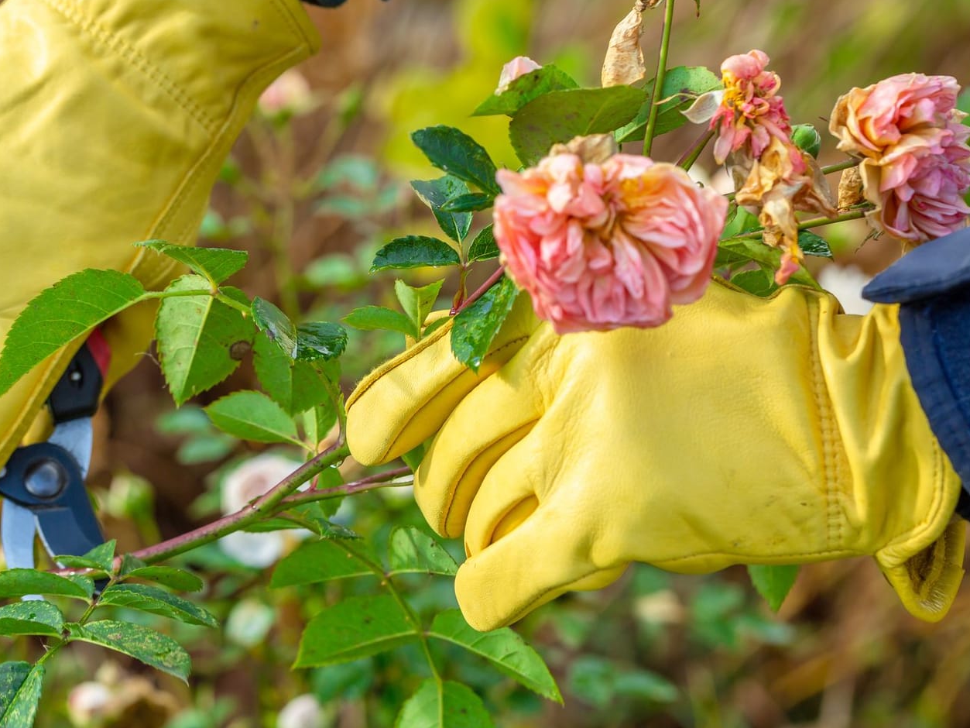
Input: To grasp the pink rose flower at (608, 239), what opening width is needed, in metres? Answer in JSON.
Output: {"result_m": 0.058}
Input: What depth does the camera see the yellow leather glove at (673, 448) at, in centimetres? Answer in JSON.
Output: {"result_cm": 46.5}
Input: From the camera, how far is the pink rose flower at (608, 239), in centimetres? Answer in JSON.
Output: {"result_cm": 41.0}
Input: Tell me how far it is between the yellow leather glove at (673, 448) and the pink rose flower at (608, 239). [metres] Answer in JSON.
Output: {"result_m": 0.085}
